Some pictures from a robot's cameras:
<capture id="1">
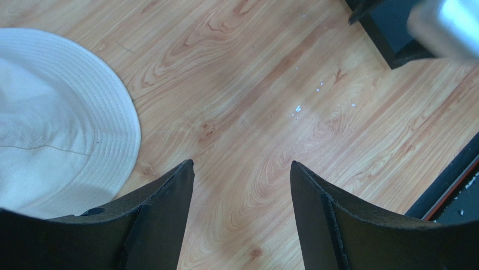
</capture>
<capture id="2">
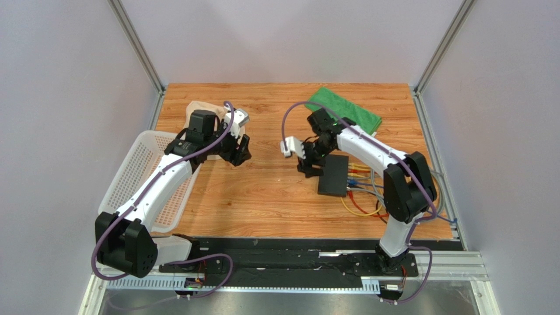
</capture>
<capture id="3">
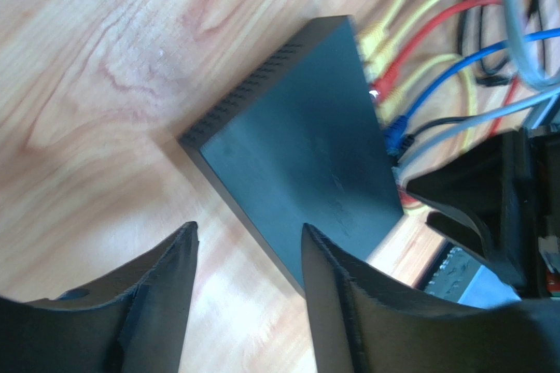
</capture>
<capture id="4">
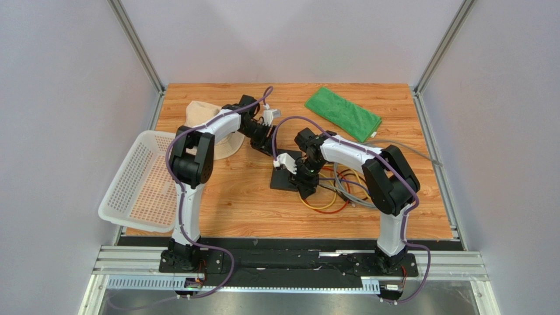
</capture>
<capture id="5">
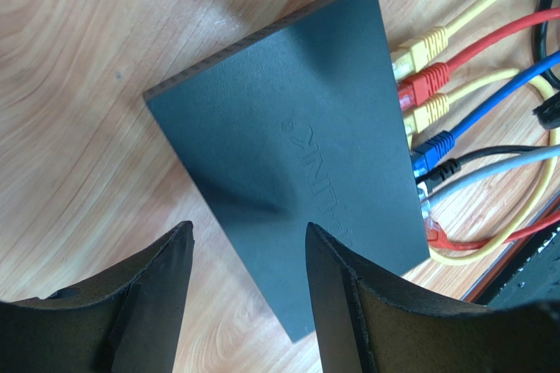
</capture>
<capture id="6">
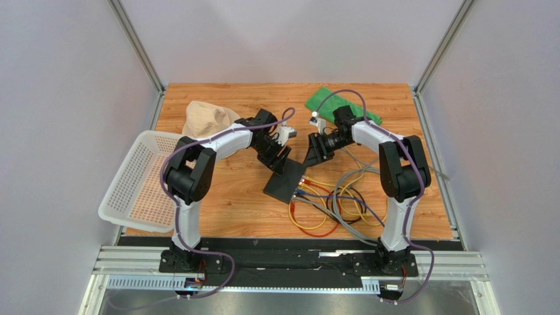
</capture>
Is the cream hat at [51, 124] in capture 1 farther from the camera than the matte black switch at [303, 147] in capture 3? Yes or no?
yes
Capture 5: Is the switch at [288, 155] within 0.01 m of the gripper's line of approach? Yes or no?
no
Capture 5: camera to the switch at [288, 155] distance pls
0.146 m
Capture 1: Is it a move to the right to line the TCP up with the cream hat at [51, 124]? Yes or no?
no
